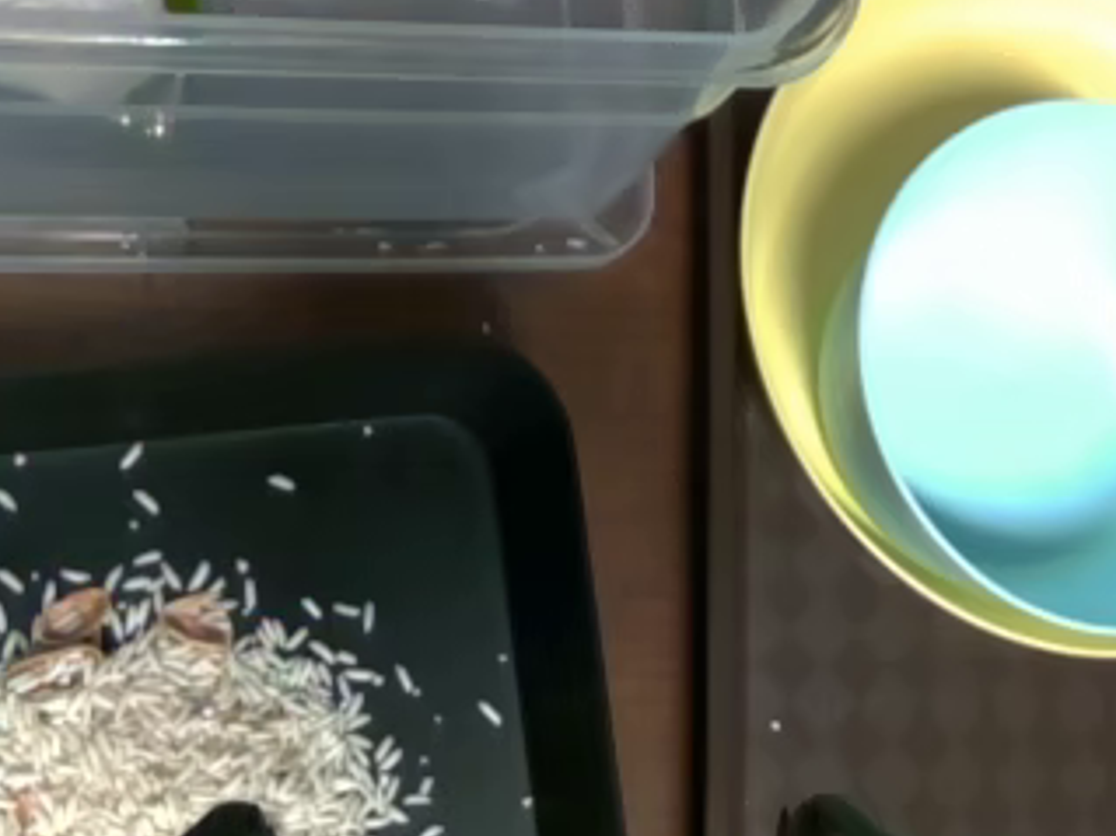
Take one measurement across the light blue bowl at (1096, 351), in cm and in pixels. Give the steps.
Physical size ≈ 12.0 cm
Opposite edges: (1098, 106), (1098, 631)
Apparent size = 631 − 106 = 525 px
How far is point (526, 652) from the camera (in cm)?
26.0
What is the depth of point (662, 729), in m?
0.27
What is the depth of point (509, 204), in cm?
26.1
